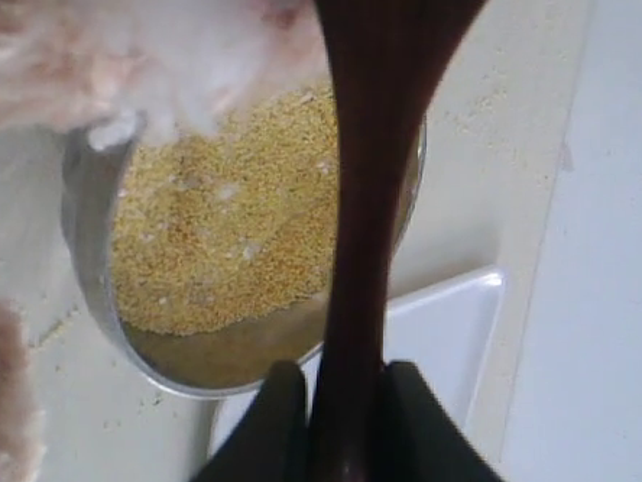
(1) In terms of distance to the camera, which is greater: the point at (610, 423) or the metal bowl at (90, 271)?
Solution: point at (610, 423)
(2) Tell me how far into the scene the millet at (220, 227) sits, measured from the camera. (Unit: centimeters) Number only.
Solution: 24.9
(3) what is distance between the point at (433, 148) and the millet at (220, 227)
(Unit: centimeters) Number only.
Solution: 18.5
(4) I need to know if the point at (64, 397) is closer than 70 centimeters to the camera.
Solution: Yes.
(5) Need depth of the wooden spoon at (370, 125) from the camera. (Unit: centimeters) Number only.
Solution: 9.7
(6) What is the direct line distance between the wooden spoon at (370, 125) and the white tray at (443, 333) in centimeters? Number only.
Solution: 41.1
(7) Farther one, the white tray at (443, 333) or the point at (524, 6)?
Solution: white tray at (443, 333)
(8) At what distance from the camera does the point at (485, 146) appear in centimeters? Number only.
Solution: 44.1
